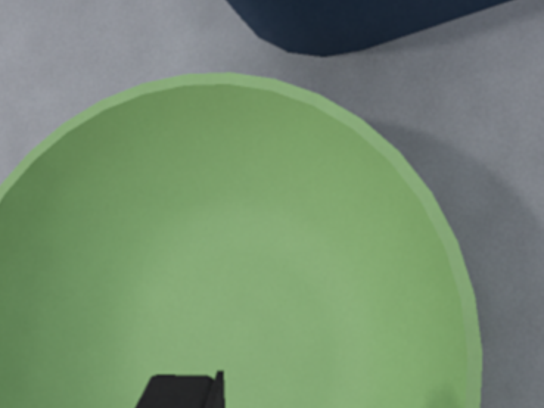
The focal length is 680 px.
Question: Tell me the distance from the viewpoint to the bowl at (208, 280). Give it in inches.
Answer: 7.8 inches

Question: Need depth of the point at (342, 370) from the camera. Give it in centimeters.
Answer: 17.8 centimeters

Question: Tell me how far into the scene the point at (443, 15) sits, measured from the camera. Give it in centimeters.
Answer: 18.9 centimeters

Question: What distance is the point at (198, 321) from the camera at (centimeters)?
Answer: 19.5 centimeters

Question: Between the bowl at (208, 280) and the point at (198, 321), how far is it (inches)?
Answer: 0.5 inches

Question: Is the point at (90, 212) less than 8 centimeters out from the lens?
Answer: No

